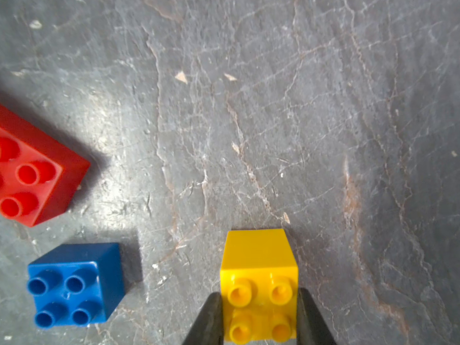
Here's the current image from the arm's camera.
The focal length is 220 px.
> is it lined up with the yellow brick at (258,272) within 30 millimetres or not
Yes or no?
Yes
